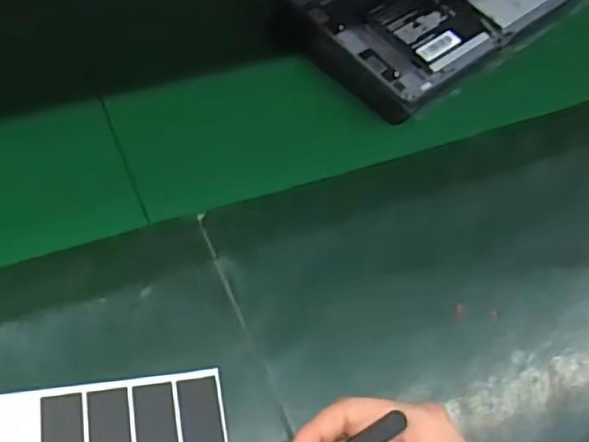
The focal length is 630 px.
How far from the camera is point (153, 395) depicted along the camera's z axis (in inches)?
14.69

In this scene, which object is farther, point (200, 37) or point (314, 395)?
point (200, 37)

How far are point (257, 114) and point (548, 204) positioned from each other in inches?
9.21

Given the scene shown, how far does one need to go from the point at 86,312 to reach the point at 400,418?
201 mm

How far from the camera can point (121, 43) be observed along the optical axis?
622 mm

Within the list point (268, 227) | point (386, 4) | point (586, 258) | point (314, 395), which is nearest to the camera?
point (314, 395)

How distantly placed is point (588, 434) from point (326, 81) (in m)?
0.322

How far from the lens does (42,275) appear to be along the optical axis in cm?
38.4

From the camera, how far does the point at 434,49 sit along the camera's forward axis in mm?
541

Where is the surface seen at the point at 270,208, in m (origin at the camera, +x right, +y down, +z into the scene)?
(-0.018, -0.009, 0.446)

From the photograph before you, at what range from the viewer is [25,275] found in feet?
1.247

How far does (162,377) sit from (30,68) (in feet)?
1.258

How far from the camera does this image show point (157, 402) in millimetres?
372

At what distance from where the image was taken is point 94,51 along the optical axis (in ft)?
2.033

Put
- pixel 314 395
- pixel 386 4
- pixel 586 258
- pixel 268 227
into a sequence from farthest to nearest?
1. pixel 386 4
2. pixel 586 258
3. pixel 268 227
4. pixel 314 395

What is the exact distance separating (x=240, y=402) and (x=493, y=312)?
0.603ft

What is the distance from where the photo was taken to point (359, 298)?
43.8 centimetres

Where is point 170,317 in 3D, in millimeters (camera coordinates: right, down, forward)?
(-80, 62, 399)

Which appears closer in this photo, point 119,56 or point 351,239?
point 351,239

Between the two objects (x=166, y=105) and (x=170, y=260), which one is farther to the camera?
(x=166, y=105)

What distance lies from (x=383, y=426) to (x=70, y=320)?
0.199 m

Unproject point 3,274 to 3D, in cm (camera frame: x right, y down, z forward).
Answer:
(-18.1, 3.3, 37.5)

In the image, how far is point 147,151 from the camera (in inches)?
18.75
